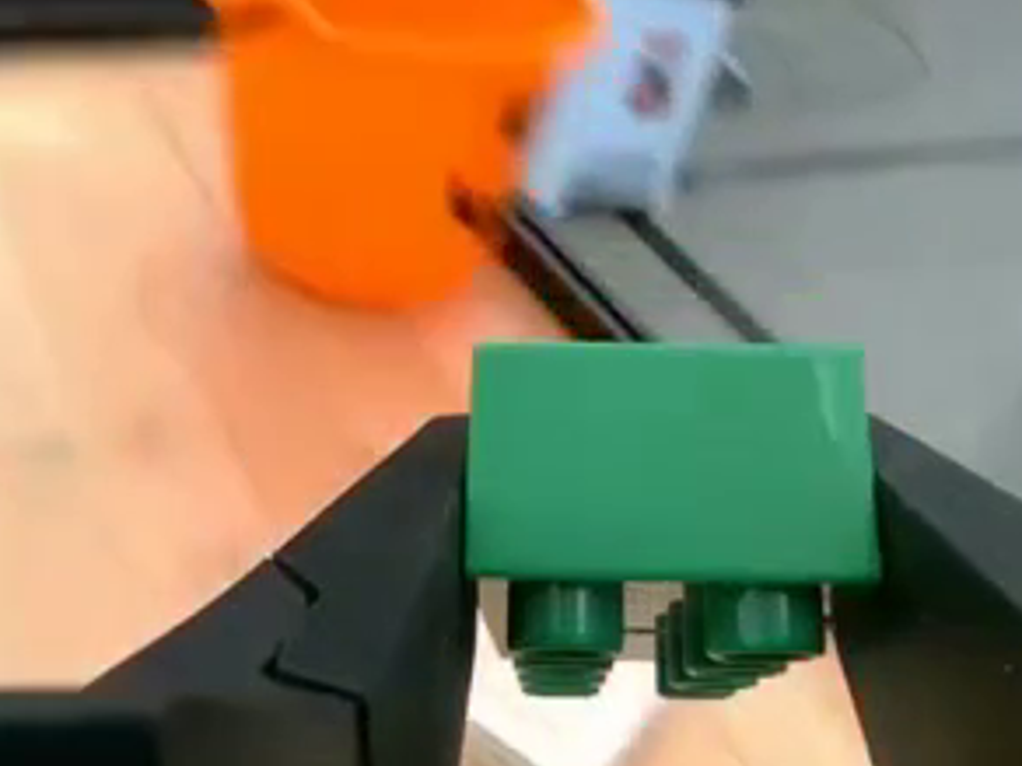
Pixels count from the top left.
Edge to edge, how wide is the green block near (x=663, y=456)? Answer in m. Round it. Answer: Around 0.02 m.
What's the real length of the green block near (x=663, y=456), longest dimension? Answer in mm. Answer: Around 32 mm.
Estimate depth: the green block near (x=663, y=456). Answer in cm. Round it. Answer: Around 9 cm.
